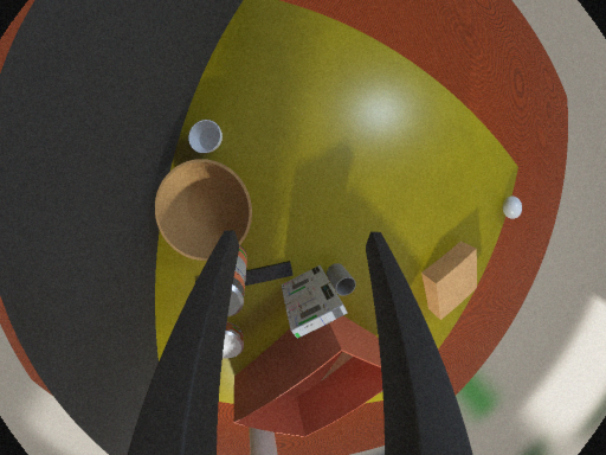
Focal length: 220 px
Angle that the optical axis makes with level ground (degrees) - 70°
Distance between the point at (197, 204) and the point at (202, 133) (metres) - 0.112 m
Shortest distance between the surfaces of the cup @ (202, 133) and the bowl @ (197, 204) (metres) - 0.018 m
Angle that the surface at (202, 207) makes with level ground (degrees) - 0°
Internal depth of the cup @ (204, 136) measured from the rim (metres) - 0.036 m
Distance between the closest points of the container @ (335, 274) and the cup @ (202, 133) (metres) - 0.277 m
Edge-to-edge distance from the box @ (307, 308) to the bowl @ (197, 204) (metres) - 0.122 m
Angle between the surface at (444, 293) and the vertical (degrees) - 89°
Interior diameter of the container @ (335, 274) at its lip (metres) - 0.033 m
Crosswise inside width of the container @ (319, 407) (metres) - 0.207 m
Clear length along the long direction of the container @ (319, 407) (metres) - 0.304 m
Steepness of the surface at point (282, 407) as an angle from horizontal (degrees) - 90°
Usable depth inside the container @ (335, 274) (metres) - 0.052 m
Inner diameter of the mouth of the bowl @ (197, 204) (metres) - 0.129 m
